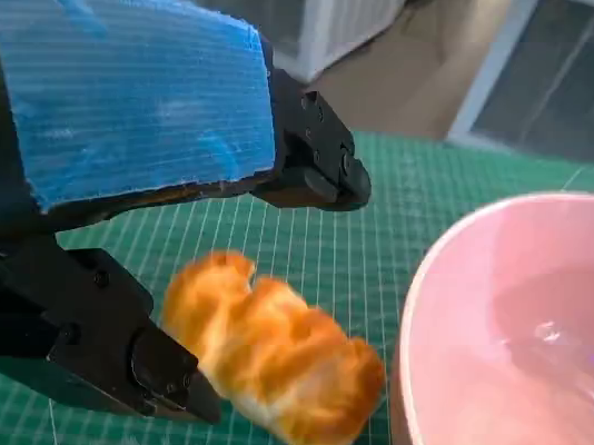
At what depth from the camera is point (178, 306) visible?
7.85 inches

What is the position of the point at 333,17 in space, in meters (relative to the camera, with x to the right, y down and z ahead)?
(0.114, -0.653, 1.419)

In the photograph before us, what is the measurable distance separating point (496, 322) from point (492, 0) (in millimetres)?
2412

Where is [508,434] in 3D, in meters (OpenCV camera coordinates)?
(0.102, 0.102, 0.209)

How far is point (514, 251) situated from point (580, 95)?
1.137 metres

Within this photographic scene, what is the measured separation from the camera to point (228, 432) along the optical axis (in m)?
0.203

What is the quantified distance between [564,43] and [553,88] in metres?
0.110

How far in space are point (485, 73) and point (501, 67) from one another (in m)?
0.041

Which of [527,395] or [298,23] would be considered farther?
[298,23]

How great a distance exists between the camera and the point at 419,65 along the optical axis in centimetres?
167.6

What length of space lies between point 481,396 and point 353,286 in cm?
9.2

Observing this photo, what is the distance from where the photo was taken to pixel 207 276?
0.209m

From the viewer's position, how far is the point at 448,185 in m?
0.346

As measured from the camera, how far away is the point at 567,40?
1.050 m

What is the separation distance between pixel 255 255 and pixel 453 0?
227.3 centimetres

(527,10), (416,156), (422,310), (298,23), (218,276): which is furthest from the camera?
(298,23)

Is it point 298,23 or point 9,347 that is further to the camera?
point 298,23

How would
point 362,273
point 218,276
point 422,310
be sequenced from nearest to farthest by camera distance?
point 422,310 < point 218,276 < point 362,273

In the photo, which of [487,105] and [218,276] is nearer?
[218,276]

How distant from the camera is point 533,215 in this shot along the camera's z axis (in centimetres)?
20.0

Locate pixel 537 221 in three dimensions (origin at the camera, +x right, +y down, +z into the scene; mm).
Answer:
(110, 0, 203)

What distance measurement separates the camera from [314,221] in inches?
11.88

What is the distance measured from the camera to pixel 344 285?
270 millimetres
